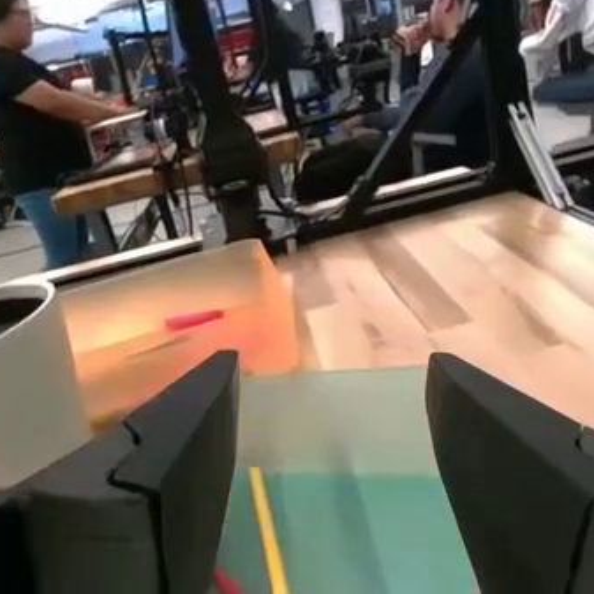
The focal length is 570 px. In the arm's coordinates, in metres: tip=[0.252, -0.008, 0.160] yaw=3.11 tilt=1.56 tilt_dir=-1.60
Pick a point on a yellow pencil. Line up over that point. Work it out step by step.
Yellow pencil: at (265, 527)
Going straight down, the gripper lands: below the picture
Gap right in the picture ≈ -0.069 m
Gap up in the picture ≈ 0.154 m
Picture right, in the arm's axes = (cos(yaw), sin(yaw)) = (cos(3.11), sin(3.11)) = (-1.000, 0.032)
Picture up, in the arm's axes = (-sin(yaw), cos(yaw)) = (-0.032, -1.000)
Move = gap right × picture right + gap up × picture up = -0.069 × (-1.000, 0.032) + 0.154 × (-0.032, -1.000) = (0.064, -0.156) m
Goal = tip + move = (0.252, -0.008) + (0.064, -0.156) = (0.316, -0.164) m
Distance to move = √(0.064² + (-0.156)²) = 0.169 m
Lined up before moving (within 0.02 m)? 0.169 ≥ 0.02, so no
